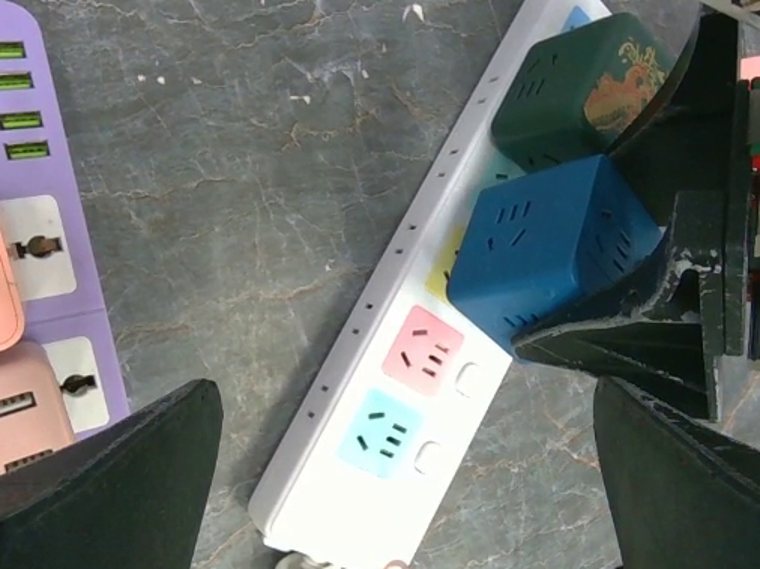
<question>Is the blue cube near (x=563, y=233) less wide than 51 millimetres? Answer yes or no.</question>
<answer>No</answer>
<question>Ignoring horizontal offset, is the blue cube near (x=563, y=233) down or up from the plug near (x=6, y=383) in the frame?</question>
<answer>Up</answer>
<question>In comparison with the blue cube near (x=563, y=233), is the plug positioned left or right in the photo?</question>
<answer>Left</answer>
